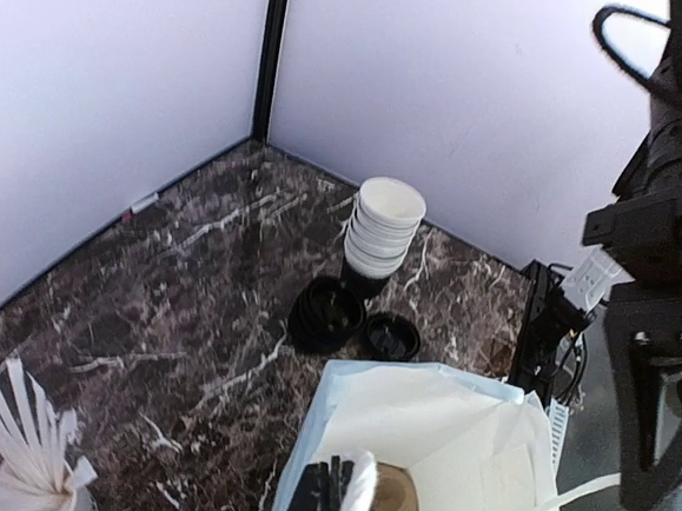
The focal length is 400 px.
Q1. depth from camera for the surface at x=251, y=299
Report lengths in cm. Answer in a sentence.
A1. It's 60.0 cm away.

Q2. What's the z-distance of the surface at x=573, y=418 from the camera in cm? Answer in a sentence.
A2. It's 55.6 cm away.

Q3. Estimate how far from the lens the surface at x=46, y=12 is. Report lengths in cm. Answer in a sentence.
A3. It's about 35.8 cm away.

Q4. At what distance from the camera does the surface at x=557, y=0 appear in cm? Answer in a sentence.
A4. The surface at x=557, y=0 sits about 53.0 cm away.

Q5. Let me know the depth of the surface at x=114, y=299. Report lengths in cm. Answer in a sentence.
A5. That's 53.8 cm.

